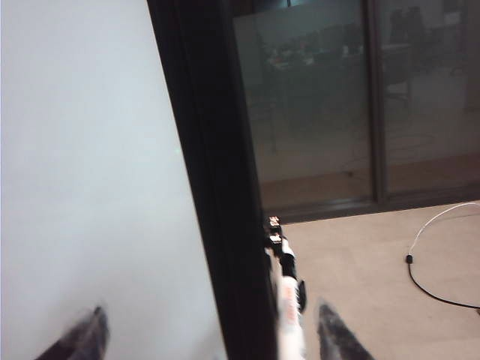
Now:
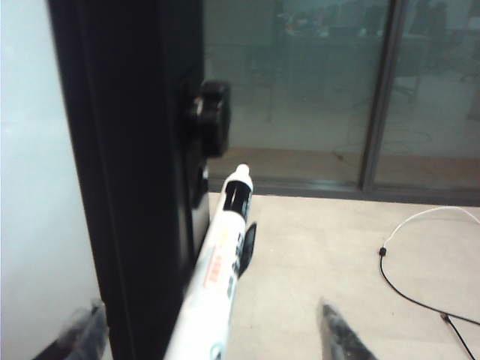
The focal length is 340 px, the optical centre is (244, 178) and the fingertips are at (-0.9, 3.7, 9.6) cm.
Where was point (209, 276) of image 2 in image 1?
[288, 317]
